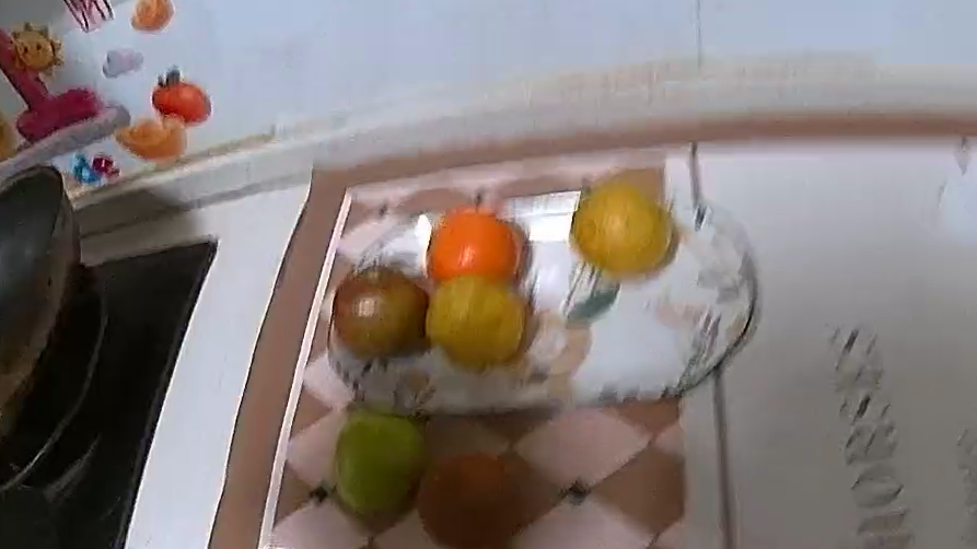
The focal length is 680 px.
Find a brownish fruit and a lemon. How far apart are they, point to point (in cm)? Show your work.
Brownish fruit: pixel (377, 304), depth: about 39.1 cm
Lemon: pixel (620, 230), depth: about 39.2 cm
Gap across the image: about 15.1 cm
Depth gap = 39.2 - 39.1 = 0.1 cm
Distance = sqrt(gap across the image^2 + depth gap^2) = sqrt(15.1^2 + 0.1^2) = 15.1 cm
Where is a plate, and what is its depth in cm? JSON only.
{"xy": [644, 339], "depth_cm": 41.2}
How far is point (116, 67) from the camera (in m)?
0.446
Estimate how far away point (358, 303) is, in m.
0.392
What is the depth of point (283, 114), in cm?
51.8
